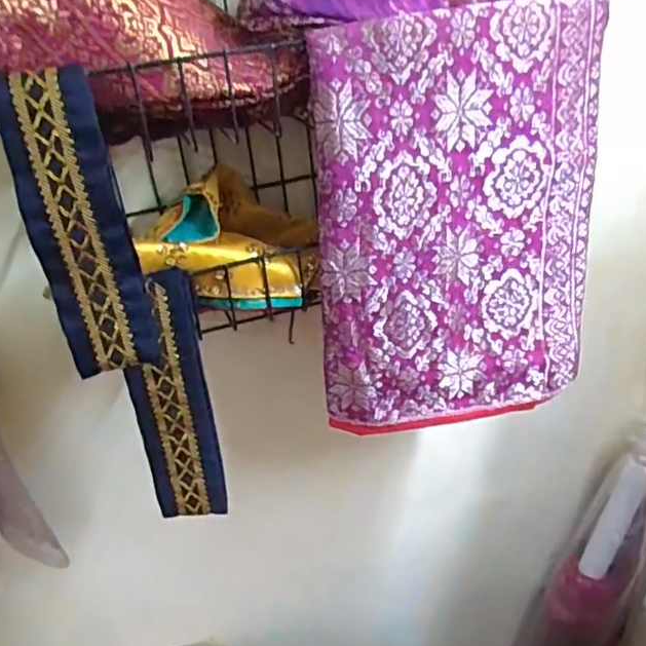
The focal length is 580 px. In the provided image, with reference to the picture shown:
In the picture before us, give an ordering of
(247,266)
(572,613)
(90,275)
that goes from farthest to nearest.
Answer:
1. (572,613)
2. (247,266)
3. (90,275)

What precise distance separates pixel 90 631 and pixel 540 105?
0.652 metres

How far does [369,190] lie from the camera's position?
379mm

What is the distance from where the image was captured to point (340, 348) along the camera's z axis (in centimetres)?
42.8

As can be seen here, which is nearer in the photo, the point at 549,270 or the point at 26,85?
the point at 26,85

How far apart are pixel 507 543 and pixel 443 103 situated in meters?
0.686

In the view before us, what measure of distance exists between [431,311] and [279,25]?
0.718 ft

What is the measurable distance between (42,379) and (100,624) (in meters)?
0.302

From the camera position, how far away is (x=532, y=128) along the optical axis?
403 millimetres

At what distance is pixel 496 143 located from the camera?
39.8cm

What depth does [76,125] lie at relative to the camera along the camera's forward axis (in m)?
0.294

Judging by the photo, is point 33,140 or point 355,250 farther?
point 355,250

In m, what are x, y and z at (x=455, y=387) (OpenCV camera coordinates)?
(0.104, 0.051, 0.464)

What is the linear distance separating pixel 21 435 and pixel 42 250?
0.798 feet

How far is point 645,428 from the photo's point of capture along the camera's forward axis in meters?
0.745

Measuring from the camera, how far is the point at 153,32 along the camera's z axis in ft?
1.055

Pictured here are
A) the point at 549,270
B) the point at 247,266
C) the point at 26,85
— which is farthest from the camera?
the point at 549,270

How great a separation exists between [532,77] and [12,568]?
60.7 centimetres

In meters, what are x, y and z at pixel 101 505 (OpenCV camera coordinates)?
(-0.219, 0.180, 0.564)

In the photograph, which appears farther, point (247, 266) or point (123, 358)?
point (247, 266)

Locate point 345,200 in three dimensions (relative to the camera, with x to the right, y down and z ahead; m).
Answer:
(0.014, -0.079, 0.375)

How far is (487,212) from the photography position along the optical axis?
420mm

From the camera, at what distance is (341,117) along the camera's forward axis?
35.4 cm
